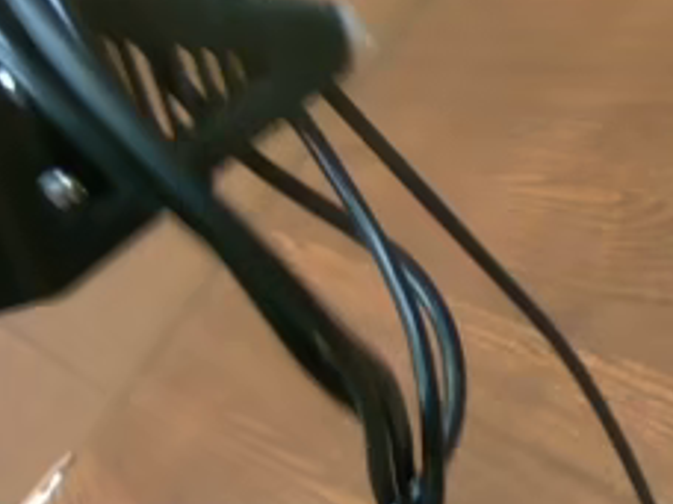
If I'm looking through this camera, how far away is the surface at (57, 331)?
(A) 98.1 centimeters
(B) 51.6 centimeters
A
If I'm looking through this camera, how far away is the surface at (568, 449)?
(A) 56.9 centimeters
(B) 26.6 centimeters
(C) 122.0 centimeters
A
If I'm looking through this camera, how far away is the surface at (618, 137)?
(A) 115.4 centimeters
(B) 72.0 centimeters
B
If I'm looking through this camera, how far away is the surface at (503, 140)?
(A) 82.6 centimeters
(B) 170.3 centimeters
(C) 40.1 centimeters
A
